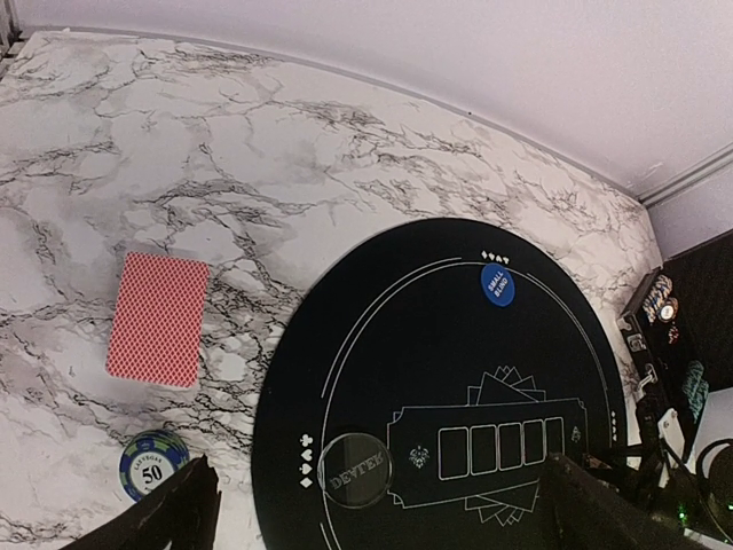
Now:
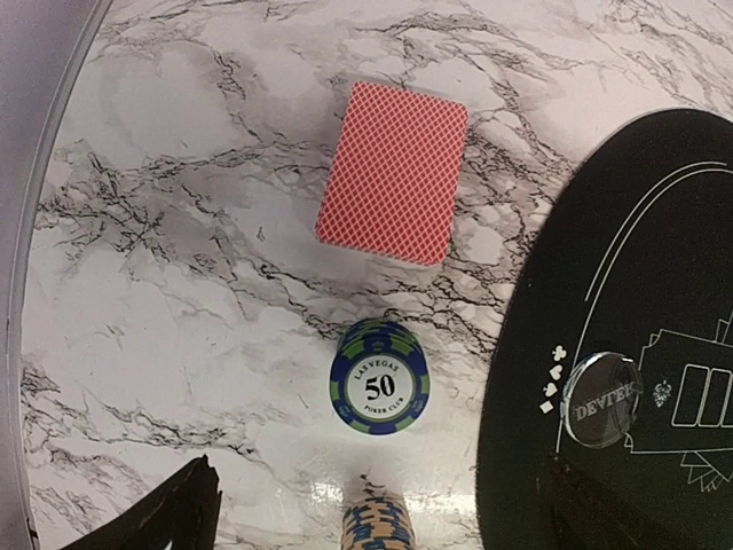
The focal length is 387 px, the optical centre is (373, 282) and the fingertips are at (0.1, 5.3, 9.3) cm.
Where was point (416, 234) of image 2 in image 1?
[173, 366]
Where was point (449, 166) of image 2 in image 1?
[194, 313]
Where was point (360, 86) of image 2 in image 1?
[131, 256]
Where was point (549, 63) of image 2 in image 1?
[284, 211]
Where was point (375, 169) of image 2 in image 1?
[142, 320]
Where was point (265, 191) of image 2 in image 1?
[71, 339]
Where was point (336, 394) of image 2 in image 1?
[125, 481]
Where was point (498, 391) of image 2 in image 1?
[262, 475]
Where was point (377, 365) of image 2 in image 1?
[147, 459]
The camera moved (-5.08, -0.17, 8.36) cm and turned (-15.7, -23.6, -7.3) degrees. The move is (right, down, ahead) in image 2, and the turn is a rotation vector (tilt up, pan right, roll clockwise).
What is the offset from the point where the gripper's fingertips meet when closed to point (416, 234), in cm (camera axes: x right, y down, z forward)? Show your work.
Same point in image 1: (173, 366)
Lens distortion: too large to triangulate
Estimated depth ≈ 18.8 cm
Right of the camera = (x - centre x) * depth / focal length = (416 - 373) * 18.8 / 387 = 2.1 cm
Down from the camera = (y - centre y) * depth / focal length = (234 - 282) * 18.8 / 387 = -2.3 cm
From the fingertips = (right, down, depth) - fingertips = (2.1, -2.3, 18.8) - (0.1, 5.3, 9.3) = (2.0, -7.6, 9.5) cm
Between the fingers? no
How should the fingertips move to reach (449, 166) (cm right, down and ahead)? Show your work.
Same point in image 1: (194, 313)
Lens distortion: too large to triangulate
Estimated depth ≈ 19.0 cm
Right of the camera ≈ 3.9 cm
Down from the camera ≈ -5.9 cm
From the fingertips = (right, down, depth) - fingertips = (3.9, -5.9, 19.0) - (0.1, 5.3, 9.3) = (3.8, -11.2, 9.7) cm
Between the fingers? no
